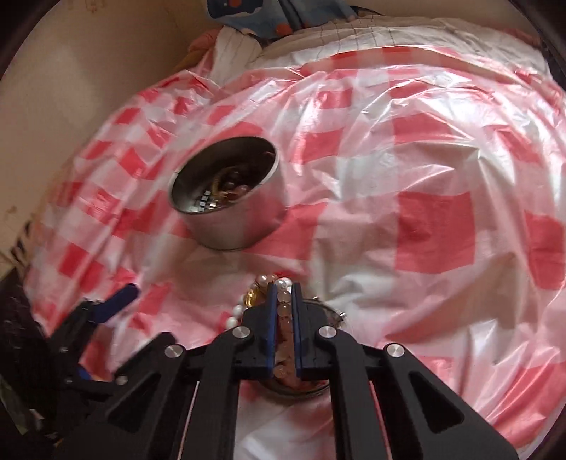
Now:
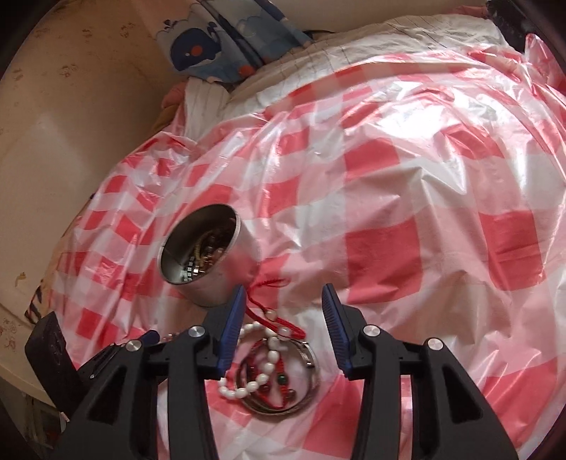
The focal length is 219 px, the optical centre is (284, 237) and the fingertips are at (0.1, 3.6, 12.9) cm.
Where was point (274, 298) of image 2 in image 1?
[307, 248]
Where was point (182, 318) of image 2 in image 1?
[182, 261]
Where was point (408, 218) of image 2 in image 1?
[463, 193]
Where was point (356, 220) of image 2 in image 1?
[410, 182]
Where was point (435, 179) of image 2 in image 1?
[490, 163]
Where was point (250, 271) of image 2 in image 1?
[276, 216]
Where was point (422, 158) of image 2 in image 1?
[477, 142]
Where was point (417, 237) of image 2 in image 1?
[472, 212]
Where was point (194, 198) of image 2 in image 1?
[214, 134]
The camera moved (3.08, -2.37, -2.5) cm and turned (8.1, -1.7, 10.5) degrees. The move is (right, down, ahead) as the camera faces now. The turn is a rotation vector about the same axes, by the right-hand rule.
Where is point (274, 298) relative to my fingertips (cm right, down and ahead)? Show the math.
Same point in image 1: (307, 248)
Lens distortion: small
Without the rotation = (307, 248) rotated by (-8.1, 1.7, -10.5) degrees = (319, 274)
Shift in x = 319 - 274 = 45 px
Pixels from centre = 319 - 284 = 35 px
Depth = (focal length * move right - pixels from centre * move ahead) / shift = (219 * 3.08 - 35 * (-2.5)) / 45 = (674.52 - (-87.5)) / 45 = 762.02 / 45 = 16.9 cm
Right of the camera = (x - centre x) * depth / focal length = (274 - 284) * 16.9 / 219 = -0.8 cm
Down from the camera = (y - centre y) * depth / focal length = (298 - 237) * 16.9 / 219 = 4.7 cm
From the fingertips = (right, down, depth) - fingertips = (-0.8, 4.7, 16.9) - (0.1, 3.6, 12.9) = (-0.9, 1.1, 4.0) cm
Between the fingers? no
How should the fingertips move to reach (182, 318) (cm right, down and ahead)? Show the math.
Same point in image 1: (182, 261)
Lens distortion: too large to triangulate
Depth by eye: about 20.9 cm
Right of the camera: about -11.1 cm
Down from the camera: about 8.9 cm
From the fingertips = (right, down, depth) - fingertips = (-11.1, 8.9, 20.9) - (0.1, 3.6, 12.9) = (-11.2, 5.3, 8.0) cm
Between the fingers? no
